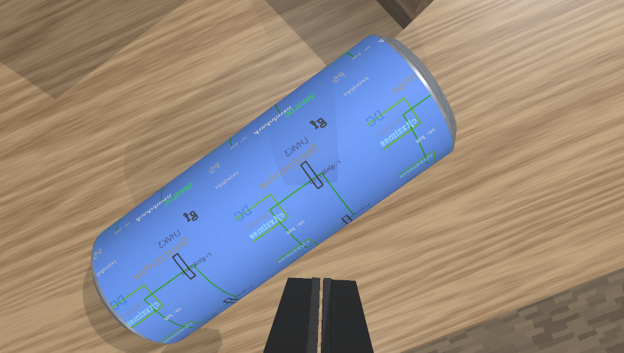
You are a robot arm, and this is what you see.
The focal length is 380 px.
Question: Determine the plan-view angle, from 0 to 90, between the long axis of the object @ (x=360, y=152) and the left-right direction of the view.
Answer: 36 deg.

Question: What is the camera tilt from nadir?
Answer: 4 deg.

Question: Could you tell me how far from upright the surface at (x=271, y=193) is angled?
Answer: 90 deg.

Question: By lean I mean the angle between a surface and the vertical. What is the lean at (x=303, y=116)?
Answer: 56 deg.

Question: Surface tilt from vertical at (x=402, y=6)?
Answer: 0 deg.

